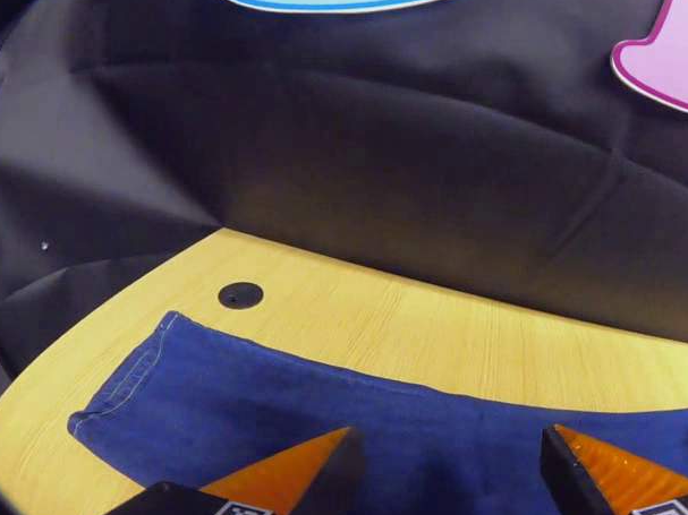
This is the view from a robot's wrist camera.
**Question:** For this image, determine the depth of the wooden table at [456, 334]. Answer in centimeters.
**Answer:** 35.6 centimeters.

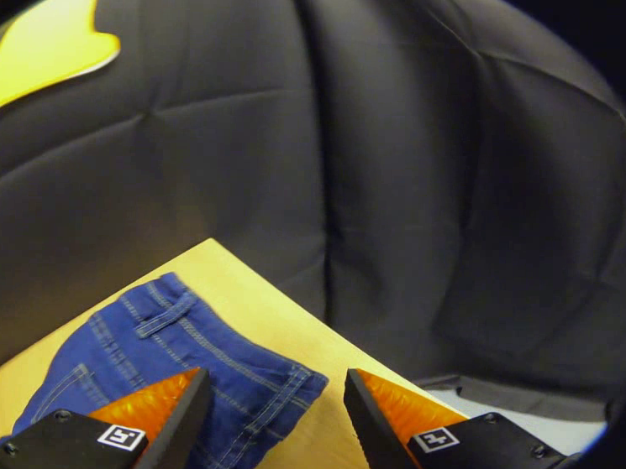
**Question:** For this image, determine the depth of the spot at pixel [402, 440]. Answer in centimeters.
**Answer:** 6.2 centimeters.

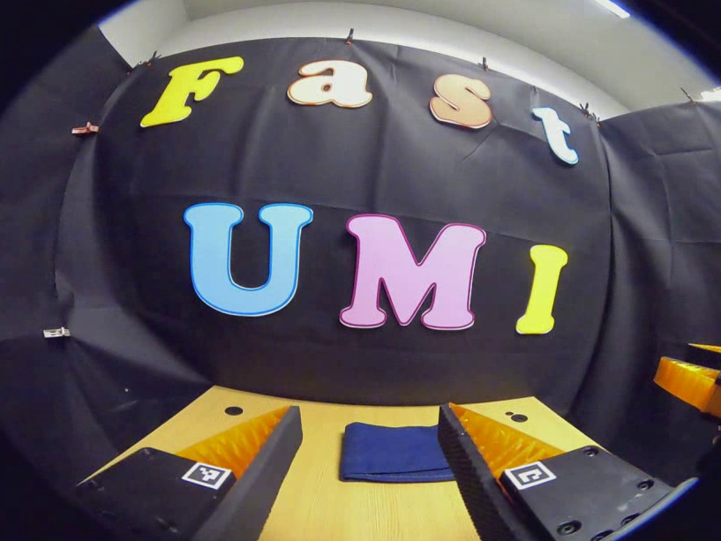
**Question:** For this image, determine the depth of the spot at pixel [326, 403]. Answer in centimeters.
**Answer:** 75.9 centimeters.

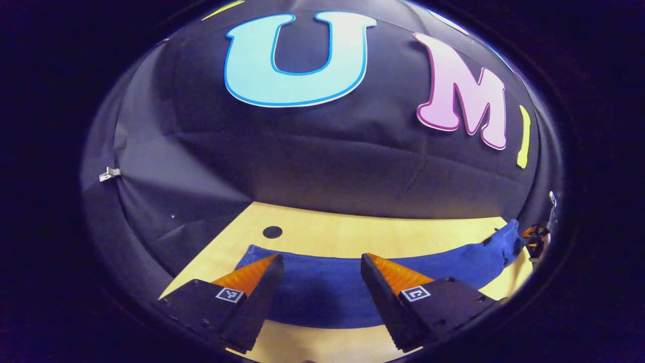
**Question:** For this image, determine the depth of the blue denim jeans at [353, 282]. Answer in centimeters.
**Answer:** 24.1 centimeters.

